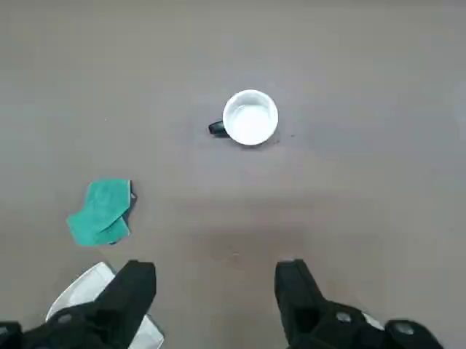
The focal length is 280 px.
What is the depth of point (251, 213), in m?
0.591
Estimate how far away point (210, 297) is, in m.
0.609
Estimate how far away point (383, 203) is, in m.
0.586
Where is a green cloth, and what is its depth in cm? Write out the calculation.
Position in the image: (97, 225)
Opposite edges: (99, 180), (99, 244)
Apparent size = 244 - 180 = 64 px
Actual size ~ 13.2 cm
Distance from the camera = focal length * actual size / apparent size = 280 * 13.2 / 64 = 57.8 cm
